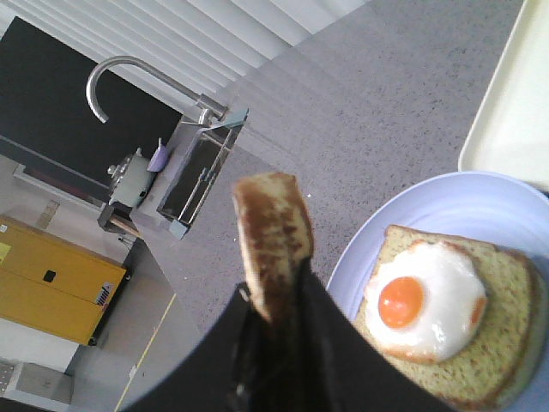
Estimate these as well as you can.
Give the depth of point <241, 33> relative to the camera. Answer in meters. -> It's 1.067 meters away.
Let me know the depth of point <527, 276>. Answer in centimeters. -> It's roughly 24.6 centimeters from the lens.
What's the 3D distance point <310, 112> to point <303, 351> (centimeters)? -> They're about 61.7 centimeters apart.
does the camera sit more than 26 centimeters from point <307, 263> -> no
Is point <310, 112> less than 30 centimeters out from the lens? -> no
